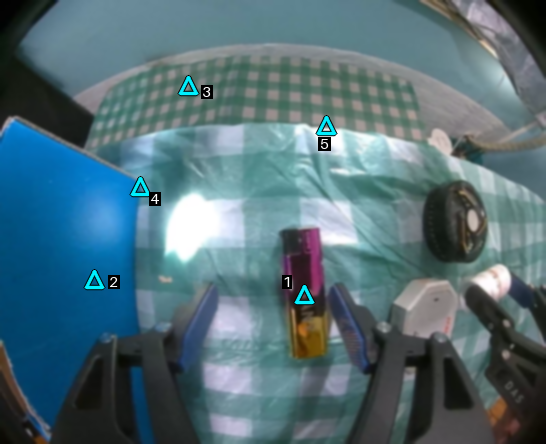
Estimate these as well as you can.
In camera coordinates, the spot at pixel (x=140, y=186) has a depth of 12.6 cm.
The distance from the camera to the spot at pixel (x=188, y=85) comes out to 49.4 cm.
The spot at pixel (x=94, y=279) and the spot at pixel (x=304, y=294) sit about 11.9 cm from each other.
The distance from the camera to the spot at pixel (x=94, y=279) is 8.1 cm.
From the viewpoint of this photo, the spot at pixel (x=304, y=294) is 11.0 cm away.
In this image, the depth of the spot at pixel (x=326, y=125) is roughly 47.8 cm.
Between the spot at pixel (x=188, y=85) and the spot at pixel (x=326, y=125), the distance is 43.2 cm.
